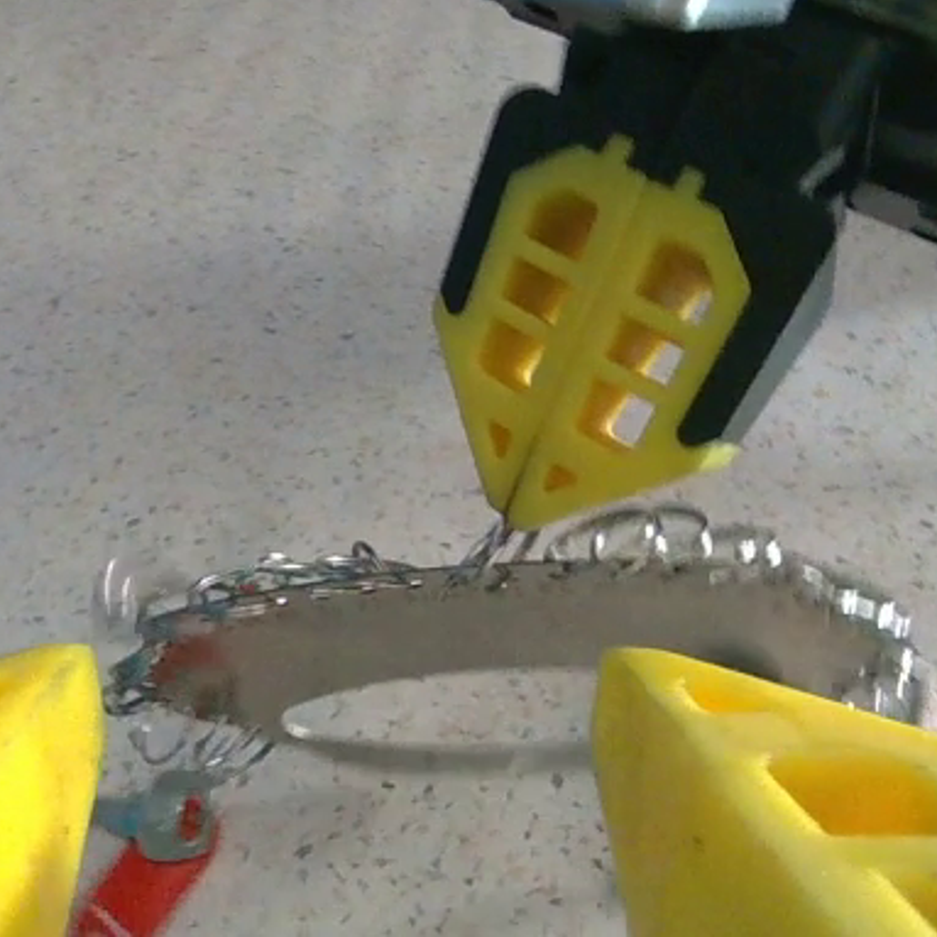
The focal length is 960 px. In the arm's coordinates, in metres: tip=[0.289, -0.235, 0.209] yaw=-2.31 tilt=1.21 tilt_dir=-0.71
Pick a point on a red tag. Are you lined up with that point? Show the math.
Red tag: pixel (140, 894)
Going straight down, the gripper lands: below the picture
Offset right in the picture ≈ -0.072 m
Offset up in the picture ≈ 0.025 m
Picture right, in the arm's axes = (cos(yaw), sin(yaw)) = (cos(-2.31), sin(-2.31)) = (-0.674, -0.739)
Picture up, in the arm's axes = (-sin(yaw), cos(yaw)) = (0.739, -0.674)
Move = offset right × picture right + offset up × picture up = -0.072 × (-0.674, -0.739) + 0.025 × (0.739, -0.674) = (0.067, 0.036) m
New position = tip + move = (0.289, -0.235) + (0.067, 0.036) = (0.356, -0.199) m
Length of the move = √(0.067² + 0.036²) = 0.076 m
Lined up (within 0.02 m)? 0.076 ≥ 0.02, so no
